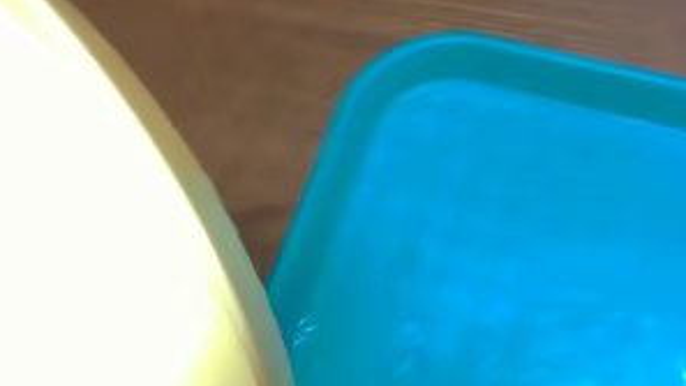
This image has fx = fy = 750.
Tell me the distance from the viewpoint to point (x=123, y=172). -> 8.8 cm
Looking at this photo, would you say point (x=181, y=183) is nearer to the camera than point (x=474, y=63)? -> Yes
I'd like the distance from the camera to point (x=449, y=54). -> 31.8 cm
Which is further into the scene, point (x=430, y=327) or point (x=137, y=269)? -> Point (x=430, y=327)
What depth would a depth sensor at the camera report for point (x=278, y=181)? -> 32.3 cm
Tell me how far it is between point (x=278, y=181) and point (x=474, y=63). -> 9.6 cm
